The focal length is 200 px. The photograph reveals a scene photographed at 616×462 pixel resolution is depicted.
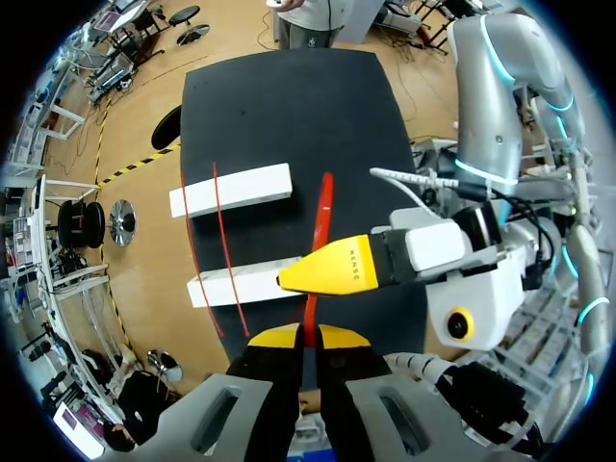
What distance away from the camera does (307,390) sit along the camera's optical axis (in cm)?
57.4

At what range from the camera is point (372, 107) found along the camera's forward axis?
1.728 feet

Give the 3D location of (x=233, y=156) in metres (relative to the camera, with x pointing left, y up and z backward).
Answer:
(0.213, 0.219, -0.489)

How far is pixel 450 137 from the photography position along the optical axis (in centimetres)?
145.4

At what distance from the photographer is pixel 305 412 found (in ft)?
4.580

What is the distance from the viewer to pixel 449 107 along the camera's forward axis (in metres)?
1.435

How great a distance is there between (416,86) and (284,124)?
1803 mm

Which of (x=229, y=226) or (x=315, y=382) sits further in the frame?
(x=315, y=382)

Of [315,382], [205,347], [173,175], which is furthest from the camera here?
[205,347]

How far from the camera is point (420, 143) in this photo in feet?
3.794

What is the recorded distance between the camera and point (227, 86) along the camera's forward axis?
0.460 metres

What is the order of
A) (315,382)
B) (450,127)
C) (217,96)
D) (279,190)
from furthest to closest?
(450,127)
(315,382)
(217,96)
(279,190)

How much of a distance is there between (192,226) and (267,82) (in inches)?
18.99

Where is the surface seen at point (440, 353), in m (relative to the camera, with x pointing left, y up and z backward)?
(-1.351, -1.228, -1.592)

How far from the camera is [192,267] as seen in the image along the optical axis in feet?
4.004

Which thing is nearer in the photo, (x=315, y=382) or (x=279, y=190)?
(x=279, y=190)

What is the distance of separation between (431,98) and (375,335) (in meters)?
2.107

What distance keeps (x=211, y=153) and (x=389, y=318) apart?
72.9 centimetres

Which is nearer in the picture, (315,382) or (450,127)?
(315,382)

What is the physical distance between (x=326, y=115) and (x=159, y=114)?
155.6 cm

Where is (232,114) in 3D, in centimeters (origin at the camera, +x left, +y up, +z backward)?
(23.0, 35.6, -47.4)

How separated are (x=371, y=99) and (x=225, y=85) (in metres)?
0.462

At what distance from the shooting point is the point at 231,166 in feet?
1.610
